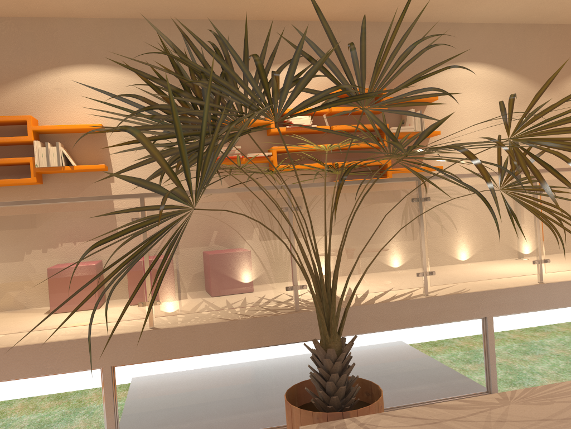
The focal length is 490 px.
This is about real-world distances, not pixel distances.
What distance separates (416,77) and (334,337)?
1470 millimetres

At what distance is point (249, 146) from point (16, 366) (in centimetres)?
274

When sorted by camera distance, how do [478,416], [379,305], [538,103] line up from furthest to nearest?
[538,103] → [379,305] → [478,416]

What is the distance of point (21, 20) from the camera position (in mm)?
4414

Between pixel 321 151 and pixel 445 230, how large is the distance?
1.68 metres

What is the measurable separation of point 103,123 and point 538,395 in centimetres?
402

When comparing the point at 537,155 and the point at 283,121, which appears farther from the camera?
the point at 283,121

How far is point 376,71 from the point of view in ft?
7.55

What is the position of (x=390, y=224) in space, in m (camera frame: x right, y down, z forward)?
(0.77, 0.07, 3.64)

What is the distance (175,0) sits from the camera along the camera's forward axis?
431cm

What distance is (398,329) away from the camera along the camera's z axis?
144 inches

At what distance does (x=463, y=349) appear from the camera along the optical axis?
3769mm

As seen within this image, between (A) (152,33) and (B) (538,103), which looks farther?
(B) (538,103)

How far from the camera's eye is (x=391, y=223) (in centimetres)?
364

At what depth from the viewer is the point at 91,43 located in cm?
454

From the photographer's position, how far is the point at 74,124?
4.51 metres

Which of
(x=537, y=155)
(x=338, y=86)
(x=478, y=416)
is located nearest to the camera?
(x=338, y=86)

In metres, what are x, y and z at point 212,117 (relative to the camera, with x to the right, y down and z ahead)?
(-0.35, -0.47, 2.36)

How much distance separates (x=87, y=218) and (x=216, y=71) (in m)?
2.22

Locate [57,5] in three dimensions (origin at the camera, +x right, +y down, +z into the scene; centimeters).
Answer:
(-195, -179, 423)

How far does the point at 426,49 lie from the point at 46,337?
289 cm

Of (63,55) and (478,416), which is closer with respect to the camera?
(478,416)

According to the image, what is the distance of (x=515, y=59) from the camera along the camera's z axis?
5500mm
